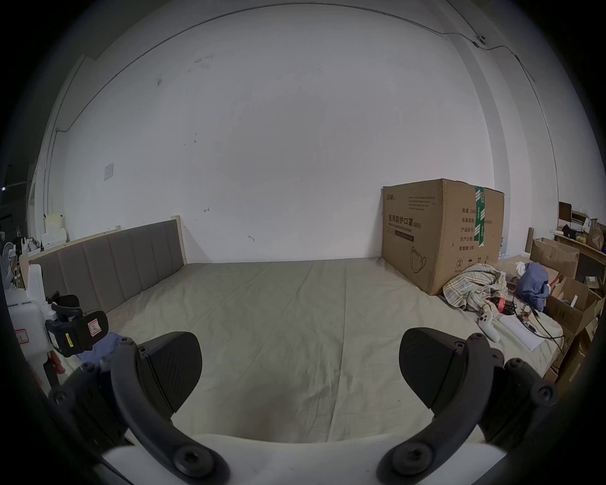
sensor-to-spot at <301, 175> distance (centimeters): 111.6
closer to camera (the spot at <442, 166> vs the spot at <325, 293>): spot at <325, 293>
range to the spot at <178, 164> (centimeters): 108.5
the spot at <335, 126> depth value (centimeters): 103.0
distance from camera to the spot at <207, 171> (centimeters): 110.5
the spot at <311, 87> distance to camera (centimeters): 95.9
